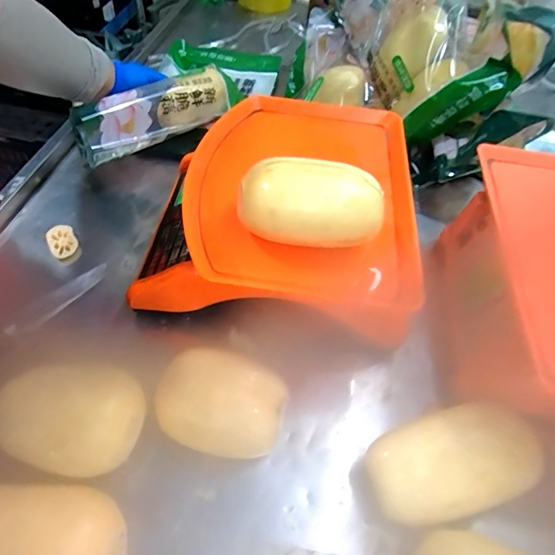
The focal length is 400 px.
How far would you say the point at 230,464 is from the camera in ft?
1.143

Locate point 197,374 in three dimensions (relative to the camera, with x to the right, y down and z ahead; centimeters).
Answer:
(-6.9, 8.3, 33.3)

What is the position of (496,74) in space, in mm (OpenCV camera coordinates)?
(261, -242, 487)

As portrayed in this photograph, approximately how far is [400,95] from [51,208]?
502mm

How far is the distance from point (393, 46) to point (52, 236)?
0.535 m

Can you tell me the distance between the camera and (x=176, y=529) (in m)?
0.323

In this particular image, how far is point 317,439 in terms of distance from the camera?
0.367 m

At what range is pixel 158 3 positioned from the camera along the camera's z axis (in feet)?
3.257

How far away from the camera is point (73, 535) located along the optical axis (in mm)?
270

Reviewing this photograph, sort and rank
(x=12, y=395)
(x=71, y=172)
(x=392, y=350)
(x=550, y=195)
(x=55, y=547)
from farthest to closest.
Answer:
(x=71, y=172) → (x=550, y=195) → (x=392, y=350) → (x=12, y=395) → (x=55, y=547)

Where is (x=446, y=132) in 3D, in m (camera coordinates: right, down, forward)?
(0.232, -0.200, 0.558)

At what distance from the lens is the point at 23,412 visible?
11.63 inches

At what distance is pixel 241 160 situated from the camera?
43.1cm

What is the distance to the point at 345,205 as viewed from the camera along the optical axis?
1.024ft

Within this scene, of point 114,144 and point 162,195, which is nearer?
point 114,144

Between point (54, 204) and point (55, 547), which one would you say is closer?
point (55, 547)

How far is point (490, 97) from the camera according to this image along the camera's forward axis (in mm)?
500

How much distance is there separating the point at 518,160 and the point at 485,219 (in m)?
0.077

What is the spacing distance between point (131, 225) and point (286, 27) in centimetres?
59.6

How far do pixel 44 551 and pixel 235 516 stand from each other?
141mm

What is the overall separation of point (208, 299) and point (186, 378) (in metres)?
0.087

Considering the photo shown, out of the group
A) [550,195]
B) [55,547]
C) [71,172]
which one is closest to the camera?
[55,547]

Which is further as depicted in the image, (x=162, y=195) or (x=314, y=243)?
(x=162, y=195)
